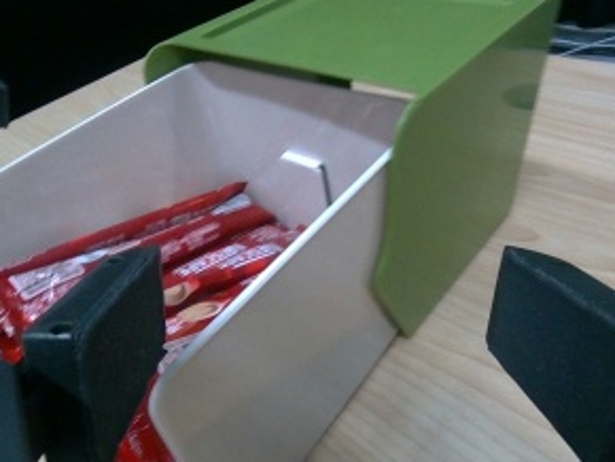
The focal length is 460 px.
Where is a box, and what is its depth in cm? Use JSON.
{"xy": [387, 168], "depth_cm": 14.6}
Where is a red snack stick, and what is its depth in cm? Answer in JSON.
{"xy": [194, 206], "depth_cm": 24.2}
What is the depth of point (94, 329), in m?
0.067
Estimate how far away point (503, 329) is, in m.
0.095
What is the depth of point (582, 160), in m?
0.313
